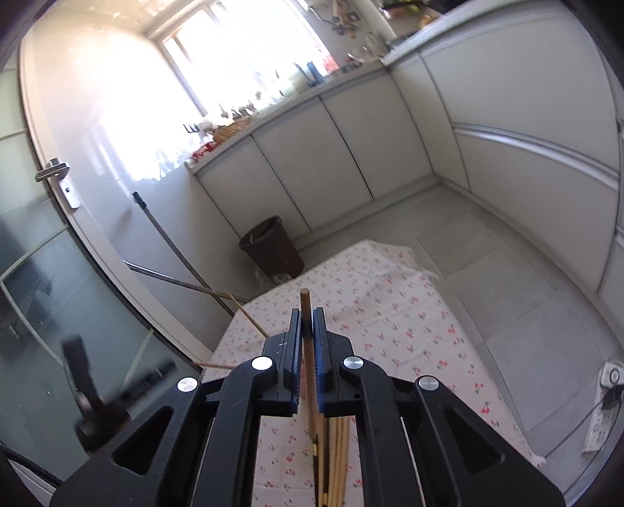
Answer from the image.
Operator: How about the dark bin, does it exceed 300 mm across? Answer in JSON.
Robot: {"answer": false}
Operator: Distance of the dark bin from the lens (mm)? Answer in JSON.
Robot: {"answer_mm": 1119}
